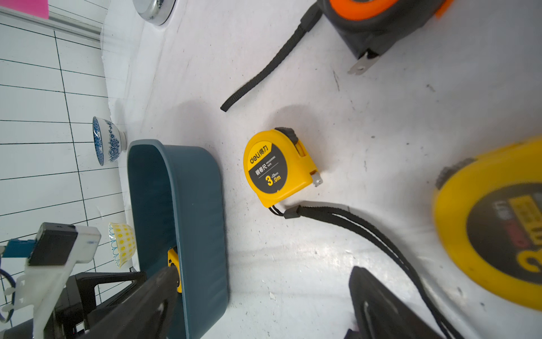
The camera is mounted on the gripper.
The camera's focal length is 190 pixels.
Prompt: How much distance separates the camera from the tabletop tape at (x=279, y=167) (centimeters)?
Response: About 14.2 cm from the camera.

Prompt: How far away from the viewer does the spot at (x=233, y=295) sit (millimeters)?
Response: Maybe 252 mm.

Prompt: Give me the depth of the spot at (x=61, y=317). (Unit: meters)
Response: 0.177 m.

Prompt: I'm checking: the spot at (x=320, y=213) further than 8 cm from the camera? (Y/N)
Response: Y

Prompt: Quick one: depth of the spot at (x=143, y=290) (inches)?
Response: It's about 2.9 in away.

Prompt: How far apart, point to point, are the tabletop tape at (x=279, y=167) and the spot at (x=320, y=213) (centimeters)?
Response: Around 4.5 cm, point to point.

